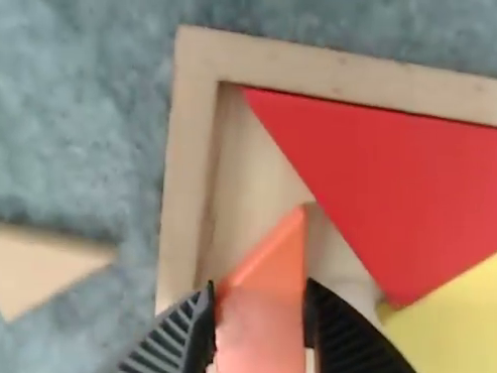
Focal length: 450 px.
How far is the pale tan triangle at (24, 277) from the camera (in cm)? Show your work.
Real size ≈ 2.4 cm
Opposite edges: (16, 316), (35, 230)
Apparent size = √((35 - 16)² + (316 - 230)²) = 88 px
Distance = focal length · real size / apparent size = 450 · 2.4 / 88 = 12.3 cm
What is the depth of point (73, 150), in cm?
11.6
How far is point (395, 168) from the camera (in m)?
0.11
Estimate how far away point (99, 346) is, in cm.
13.7
